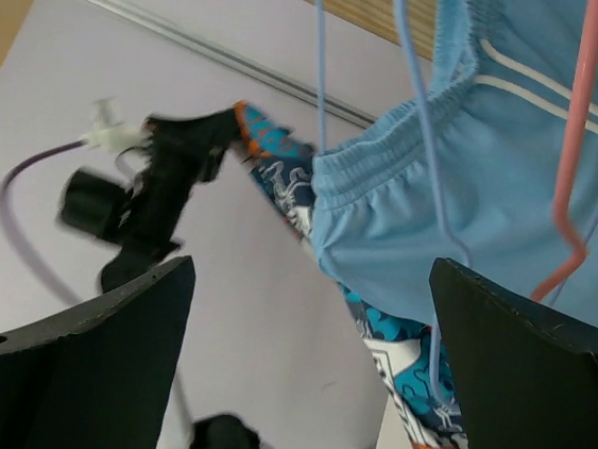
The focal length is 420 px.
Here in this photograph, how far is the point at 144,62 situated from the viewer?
0.860 m

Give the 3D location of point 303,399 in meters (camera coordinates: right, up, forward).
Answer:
(0.009, -0.360, 0.852)

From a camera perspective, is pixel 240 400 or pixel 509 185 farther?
pixel 240 400

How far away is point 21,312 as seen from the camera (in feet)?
2.433

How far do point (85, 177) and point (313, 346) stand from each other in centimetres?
58.4

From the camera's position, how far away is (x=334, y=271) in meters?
0.329

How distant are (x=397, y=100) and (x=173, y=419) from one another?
682 mm

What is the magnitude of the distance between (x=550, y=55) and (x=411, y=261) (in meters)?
0.196

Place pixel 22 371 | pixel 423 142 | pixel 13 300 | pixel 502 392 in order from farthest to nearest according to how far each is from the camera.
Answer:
pixel 13 300, pixel 423 142, pixel 502 392, pixel 22 371

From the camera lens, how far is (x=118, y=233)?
0.461 meters

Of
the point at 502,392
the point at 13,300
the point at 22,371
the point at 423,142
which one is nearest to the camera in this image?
the point at 22,371

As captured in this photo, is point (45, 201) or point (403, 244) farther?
point (45, 201)

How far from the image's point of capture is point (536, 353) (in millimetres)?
79

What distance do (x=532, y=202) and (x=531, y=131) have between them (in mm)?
57

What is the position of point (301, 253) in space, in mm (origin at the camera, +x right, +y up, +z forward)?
(5, -63, 913)

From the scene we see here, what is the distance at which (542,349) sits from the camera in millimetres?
78

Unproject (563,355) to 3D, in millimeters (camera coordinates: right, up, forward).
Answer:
(46, -23, 71)

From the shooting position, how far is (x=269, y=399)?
2.735 ft

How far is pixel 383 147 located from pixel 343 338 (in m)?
0.673

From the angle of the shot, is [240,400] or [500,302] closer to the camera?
[500,302]

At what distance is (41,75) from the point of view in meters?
0.808

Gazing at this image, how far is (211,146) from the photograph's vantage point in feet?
1.662

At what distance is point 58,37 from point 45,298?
49.5 centimetres
